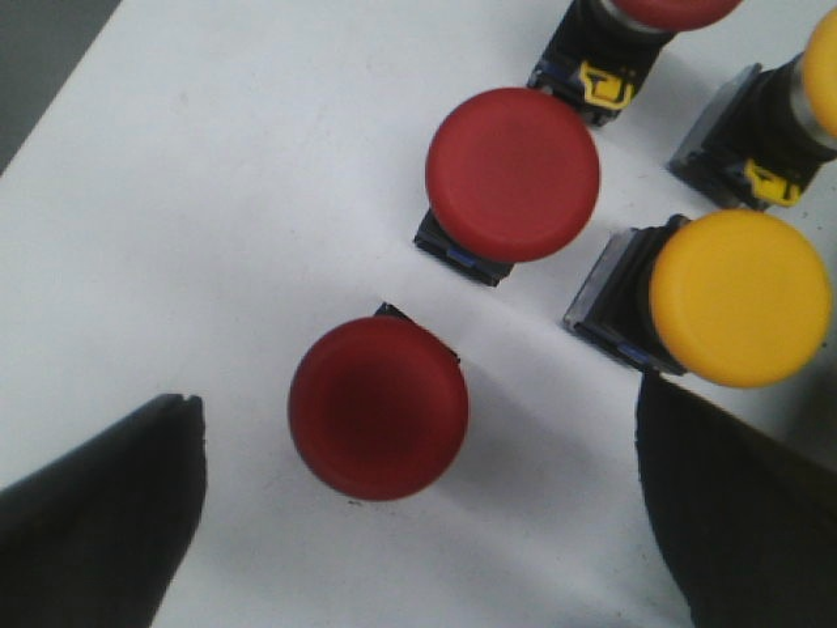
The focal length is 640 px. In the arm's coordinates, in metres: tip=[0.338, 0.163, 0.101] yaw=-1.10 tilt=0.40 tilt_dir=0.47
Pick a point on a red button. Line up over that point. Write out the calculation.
Red button: at (513, 157)
Where the gripper would land: (415, 448)
Gap right in the image ≈ 0.019 m
Gap up in the image ≈ 0.062 m
Image right, in the arm's axes = (cos(yaw), sin(yaw)) = (cos(-1.10), sin(-1.10)) = (0.454, -0.891)
Image up, in the arm's axes = (-sin(yaw), cos(yaw)) = (0.891, 0.454)
Move = gap right * image right + gap up * image up = 0.019 * (0.454, -0.891) + 0.062 * (0.891, 0.454) = (0.064, 0.011) m
Goal = tip + move = (0.338, 0.163) + (0.064, 0.011) = (0.402, 0.174) m
Distance to move = sqrt(0.064^2 + 0.011^2) = 0.065 m
Lined up to begin with (within 0.02 m)? 0.065 >= 0.02, so no
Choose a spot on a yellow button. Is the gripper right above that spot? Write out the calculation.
Yellow button: at (739, 287)
Where the gripper would land: (415, 448)
Gap right in the image ≈ 0.068 m
Gap up in the image ≈ 0.036 m
Image right, in the arm's axes = (cos(yaw), sin(yaw)) = (cos(-1.10), sin(-1.10)) = (0.454, -0.891)
Image up, in the arm's axes = (-sin(yaw), cos(yaw)) = (0.891, 0.454)
Move = gap right * image right + gap up * image up = 0.068 * (0.454, -0.891) + 0.036 * (0.891, 0.454) = (0.063, -0.044) m
Goal = tip + move = (0.338, 0.163) + (0.063, -0.044) = (0.401, 0.119) m
Distance to move = sqrt(0.063^2 + (-0.044)^2) = 0.077 m
Lined up (within 0.02 m)? 0.077 >= 0.02, so no
